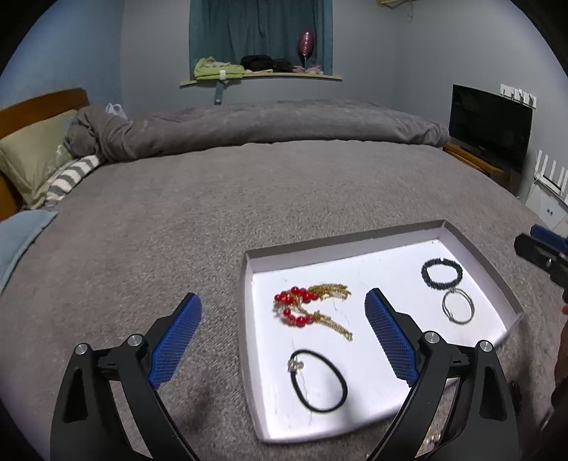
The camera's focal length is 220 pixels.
Operator: Which is farther away in this picture, the spot at pixel 311,328 or the spot at pixel 384,77?
Robot: The spot at pixel 384,77
Operator: Let me check the distance from the spot at pixel 112,340 to the spot at pixel 311,328.
Robot: 0.217 m
Operator: the depth at the spot at pixel 124,296?
Robot: 0.213 m
Operator: What is the distance between the camera and the spot at pixel 112,340?
Robot: 0.163 m
Operator: Range to the spot at pixel 331,370?
Robot: 0.155 m
Operator: How far off is the spot at pixel 229,257 from whoever took this picture?
Robot: 0.275 m
